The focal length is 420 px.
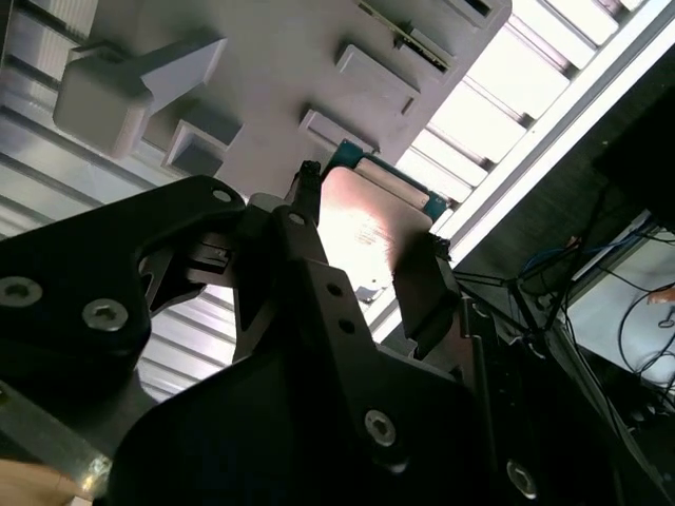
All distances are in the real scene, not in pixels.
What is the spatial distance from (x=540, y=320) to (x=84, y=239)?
1.288 metres

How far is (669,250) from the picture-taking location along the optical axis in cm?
116.4

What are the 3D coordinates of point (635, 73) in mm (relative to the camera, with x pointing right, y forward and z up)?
(200, 275, 119)

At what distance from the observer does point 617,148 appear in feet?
3.736

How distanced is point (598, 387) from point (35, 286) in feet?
4.351

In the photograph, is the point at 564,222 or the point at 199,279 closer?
the point at 199,279

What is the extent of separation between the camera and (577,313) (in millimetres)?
1307

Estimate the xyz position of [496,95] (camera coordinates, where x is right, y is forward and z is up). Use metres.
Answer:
(0.111, 0.287, 0.108)

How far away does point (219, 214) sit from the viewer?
3.96 inches

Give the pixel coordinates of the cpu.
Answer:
(364,226)

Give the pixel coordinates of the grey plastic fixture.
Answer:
[275, 63]

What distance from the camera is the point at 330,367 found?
0.069m

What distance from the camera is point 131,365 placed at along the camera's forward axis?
64 millimetres

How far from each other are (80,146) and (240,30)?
158 mm

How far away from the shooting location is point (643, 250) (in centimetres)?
116.7

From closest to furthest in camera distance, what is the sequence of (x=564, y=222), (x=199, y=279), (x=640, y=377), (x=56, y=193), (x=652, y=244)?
(x=199, y=279) < (x=56, y=193) < (x=652, y=244) < (x=564, y=222) < (x=640, y=377)

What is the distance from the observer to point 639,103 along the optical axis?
3.580 feet

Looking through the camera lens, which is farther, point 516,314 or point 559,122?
point 516,314
